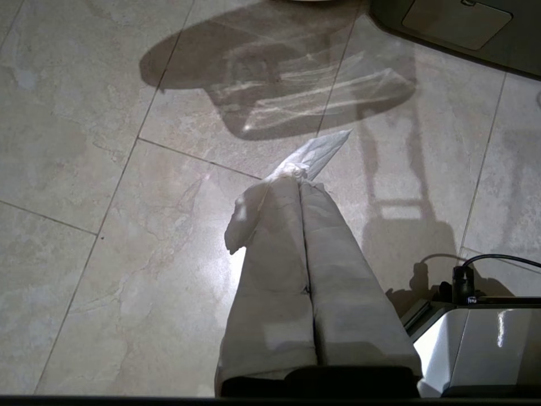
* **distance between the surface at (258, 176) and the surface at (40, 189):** 40 cm
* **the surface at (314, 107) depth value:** 70 cm
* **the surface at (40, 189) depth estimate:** 65 cm
